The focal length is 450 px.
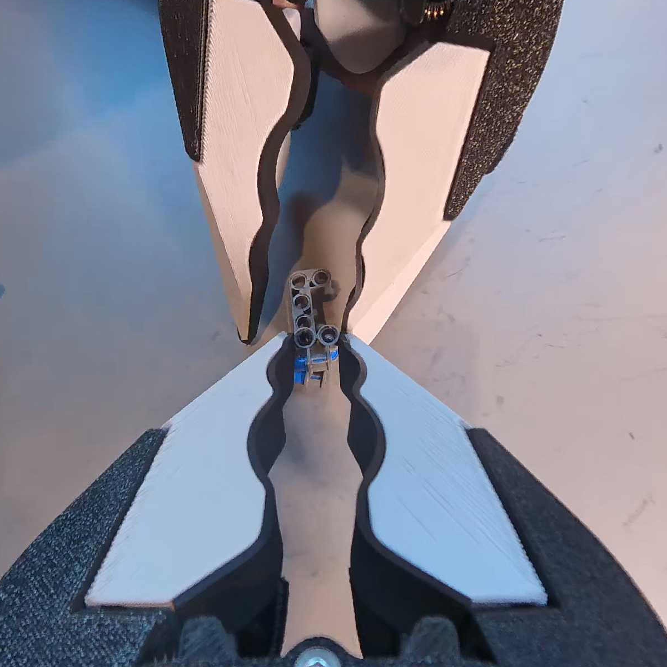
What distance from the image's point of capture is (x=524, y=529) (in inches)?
2.79

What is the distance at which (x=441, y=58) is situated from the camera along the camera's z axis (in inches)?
4.79

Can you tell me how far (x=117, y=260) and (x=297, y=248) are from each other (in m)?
0.074

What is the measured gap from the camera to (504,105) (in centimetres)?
12.4

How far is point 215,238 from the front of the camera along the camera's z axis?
15.3cm

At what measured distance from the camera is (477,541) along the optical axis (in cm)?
6.9

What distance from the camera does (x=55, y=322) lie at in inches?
7.06

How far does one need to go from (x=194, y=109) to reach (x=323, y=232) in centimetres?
7.4

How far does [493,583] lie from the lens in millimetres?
62

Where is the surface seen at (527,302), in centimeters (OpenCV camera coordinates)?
(8.0, -1.1, 19.0)

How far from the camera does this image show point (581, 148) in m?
0.211

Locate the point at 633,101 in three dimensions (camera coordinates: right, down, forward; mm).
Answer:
(134, -101, 219)

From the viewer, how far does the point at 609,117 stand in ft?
0.710

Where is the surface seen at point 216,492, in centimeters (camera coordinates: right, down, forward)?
(-2.1, 2.9, 7.6)
